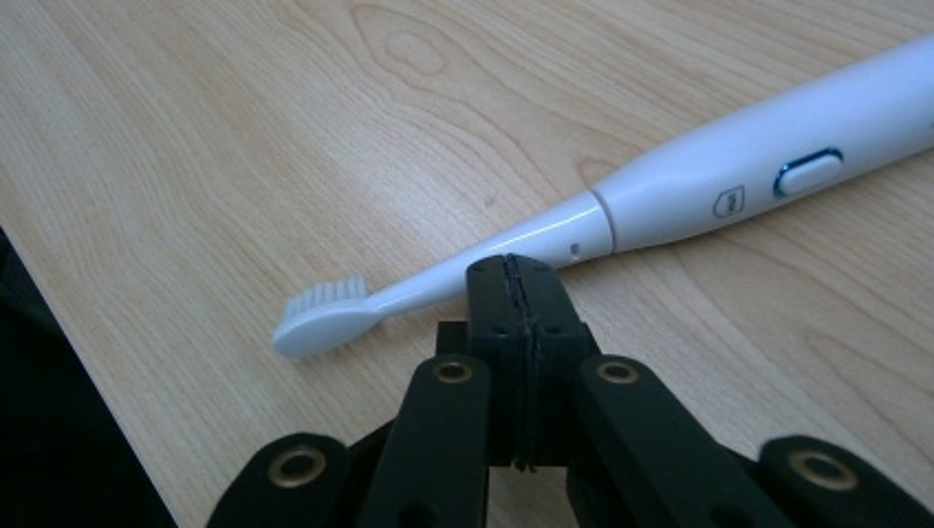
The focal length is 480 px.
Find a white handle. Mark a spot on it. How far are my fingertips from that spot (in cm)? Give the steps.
Where the fingertips would meet: pixel (504, 291), depth ≈ 11.2 cm
White handle: pixel (851, 122), depth ≈ 10.6 cm
Ahead = object depth - fingertip depth = 10.6 - 11.2 = -0.6 cm
Right of the fingertips ≈ 7.7 cm
Down from the fingertips ≈ -3.8 cm
Straight-line distance = √(ahead² + right² + down²) = √((-0.6)² + 7.7² + (-3.8)²) = 8.6 cm
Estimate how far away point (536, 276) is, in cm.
8.8
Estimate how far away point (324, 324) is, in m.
0.11
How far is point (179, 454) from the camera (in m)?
0.12
